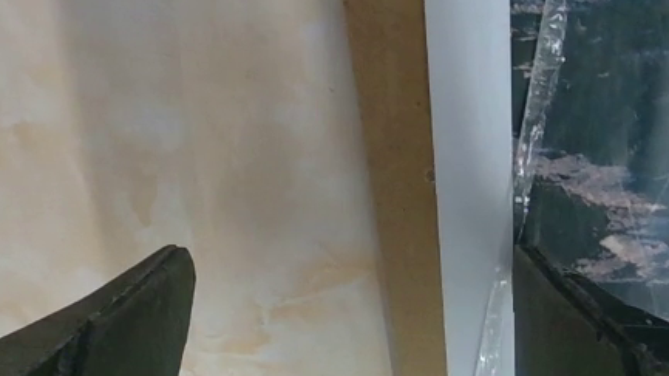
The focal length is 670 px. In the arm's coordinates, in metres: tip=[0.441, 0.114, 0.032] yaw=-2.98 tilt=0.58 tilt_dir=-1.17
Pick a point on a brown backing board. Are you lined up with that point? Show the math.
Brown backing board: at (380, 31)
Going straight down, the gripper lands at: (357, 239)
Gap right in the picture ≈ 0.005 m
Gap up in the picture ≈ 0.049 m
Picture right, in the arm's axes = (cos(yaw), sin(yaw)) = (cos(-2.98), sin(-2.98)) = (-0.987, -0.161)
Picture up, in the arm's axes = (-sin(yaw), cos(yaw)) = (0.161, -0.987)
Move = gap right * picture right + gap up * picture up = 0.005 * (-0.987, -0.161) + 0.049 * (0.161, -0.987) = (0.003, -0.049) m
New position = tip + move = (0.441, 0.114) + (0.003, -0.049) = (0.444, 0.065) m
Distance to move = sqrt(0.003^2 + (-0.049)^2) = 0.049 m
Lined up (within 0.02 m)? 0.049 >= 0.02, so no
